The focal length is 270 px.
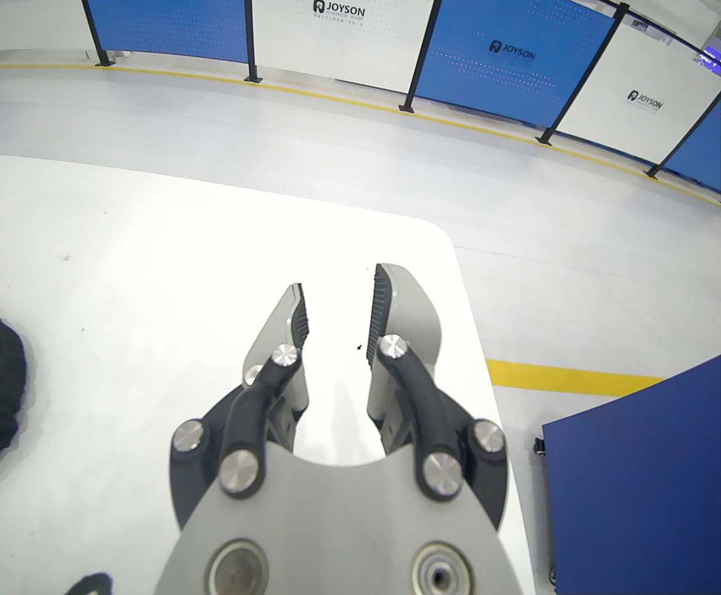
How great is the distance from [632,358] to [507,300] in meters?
0.645

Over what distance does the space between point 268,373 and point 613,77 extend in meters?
3.739

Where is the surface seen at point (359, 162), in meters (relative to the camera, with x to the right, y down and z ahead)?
(0.085, -0.820, 1.793)

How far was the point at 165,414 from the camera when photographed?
0.214 meters

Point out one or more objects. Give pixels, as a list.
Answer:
- black sleeve (9, 383)
- dark blue box (636, 480)

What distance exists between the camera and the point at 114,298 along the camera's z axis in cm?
27.1

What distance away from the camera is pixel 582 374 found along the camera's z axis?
1075 mm

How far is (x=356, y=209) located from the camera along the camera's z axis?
421 mm

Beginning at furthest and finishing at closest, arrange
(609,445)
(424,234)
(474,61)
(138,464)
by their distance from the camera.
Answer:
1. (474,61)
2. (609,445)
3. (424,234)
4. (138,464)

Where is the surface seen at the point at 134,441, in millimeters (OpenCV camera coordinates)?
(-160, 118, 199)

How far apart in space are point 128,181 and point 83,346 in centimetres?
26.3

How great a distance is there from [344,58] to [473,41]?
3.522ft

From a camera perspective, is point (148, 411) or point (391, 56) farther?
point (391, 56)

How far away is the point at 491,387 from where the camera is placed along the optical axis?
0.268 m

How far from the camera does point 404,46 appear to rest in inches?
84.16

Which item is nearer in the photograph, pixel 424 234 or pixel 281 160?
pixel 424 234

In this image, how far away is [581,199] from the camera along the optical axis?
199.3 centimetres

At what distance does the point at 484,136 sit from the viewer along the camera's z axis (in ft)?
8.025
